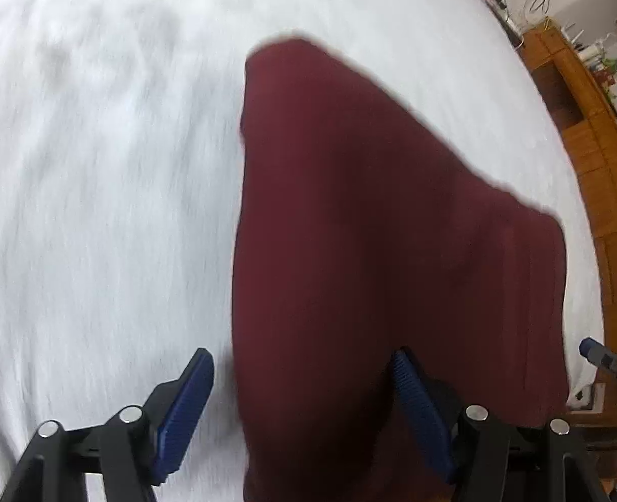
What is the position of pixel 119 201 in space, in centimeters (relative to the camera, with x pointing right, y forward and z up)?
(-8.5, 12.2, 2.3)

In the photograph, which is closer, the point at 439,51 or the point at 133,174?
the point at 133,174

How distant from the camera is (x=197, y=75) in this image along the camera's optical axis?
16.0cm

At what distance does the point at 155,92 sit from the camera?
14.2 cm

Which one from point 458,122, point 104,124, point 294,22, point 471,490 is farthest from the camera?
point 458,122

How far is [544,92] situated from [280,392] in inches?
102.06

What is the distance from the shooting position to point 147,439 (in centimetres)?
5.9

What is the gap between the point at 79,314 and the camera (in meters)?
0.102

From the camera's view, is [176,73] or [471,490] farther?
[176,73]

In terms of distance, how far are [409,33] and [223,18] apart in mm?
282

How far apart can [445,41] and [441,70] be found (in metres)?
0.128

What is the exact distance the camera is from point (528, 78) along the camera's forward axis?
0.678 m

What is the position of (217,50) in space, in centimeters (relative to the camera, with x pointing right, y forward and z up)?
(-6.0, 17.4, 13.7)

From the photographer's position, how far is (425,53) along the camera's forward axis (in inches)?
13.25

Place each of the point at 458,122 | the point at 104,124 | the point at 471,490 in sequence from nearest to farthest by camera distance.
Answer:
the point at 471,490 → the point at 104,124 → the point at 458,122

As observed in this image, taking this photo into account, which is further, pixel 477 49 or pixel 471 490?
pixel 477 49

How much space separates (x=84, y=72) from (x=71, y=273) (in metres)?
0.116

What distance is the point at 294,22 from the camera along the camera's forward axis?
0.232 meters

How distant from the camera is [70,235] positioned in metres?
0.107

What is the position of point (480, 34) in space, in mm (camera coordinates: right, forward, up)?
(412, 532, 526)

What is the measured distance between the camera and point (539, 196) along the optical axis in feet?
1.189

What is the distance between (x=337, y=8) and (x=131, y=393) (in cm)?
39.7

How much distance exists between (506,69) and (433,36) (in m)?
0.311
